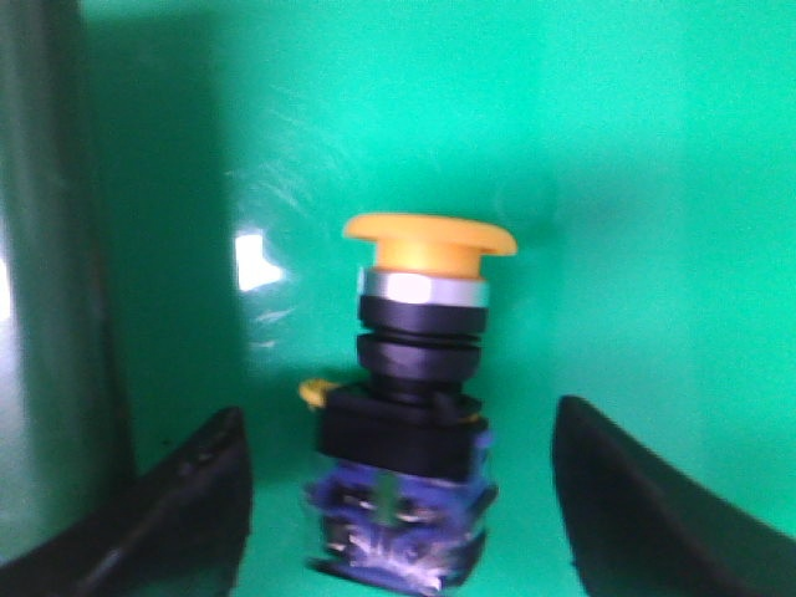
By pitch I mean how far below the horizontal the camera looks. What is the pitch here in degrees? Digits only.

84

